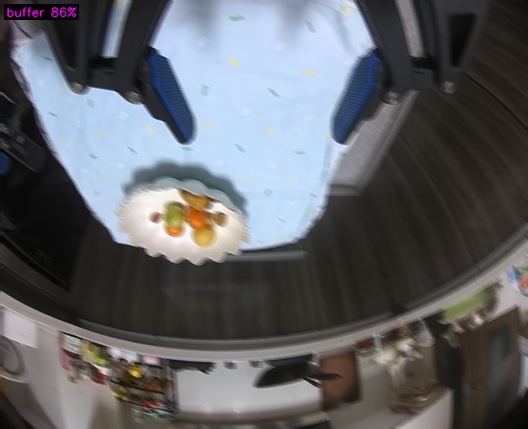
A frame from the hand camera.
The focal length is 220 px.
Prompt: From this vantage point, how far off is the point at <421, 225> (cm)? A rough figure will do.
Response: 66

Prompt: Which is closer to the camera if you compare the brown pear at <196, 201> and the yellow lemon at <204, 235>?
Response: brown pear

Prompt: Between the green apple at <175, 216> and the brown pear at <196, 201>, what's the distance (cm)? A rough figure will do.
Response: 8

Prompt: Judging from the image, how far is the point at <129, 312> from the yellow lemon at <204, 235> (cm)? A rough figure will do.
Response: 51

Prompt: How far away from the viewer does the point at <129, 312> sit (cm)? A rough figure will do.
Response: 63

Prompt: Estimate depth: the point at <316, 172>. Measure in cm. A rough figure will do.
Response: 40

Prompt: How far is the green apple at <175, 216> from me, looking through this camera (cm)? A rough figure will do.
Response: 41

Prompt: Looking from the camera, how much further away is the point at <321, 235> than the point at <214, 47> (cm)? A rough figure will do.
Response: 74

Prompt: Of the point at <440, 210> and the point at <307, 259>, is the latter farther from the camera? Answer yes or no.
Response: Yes.

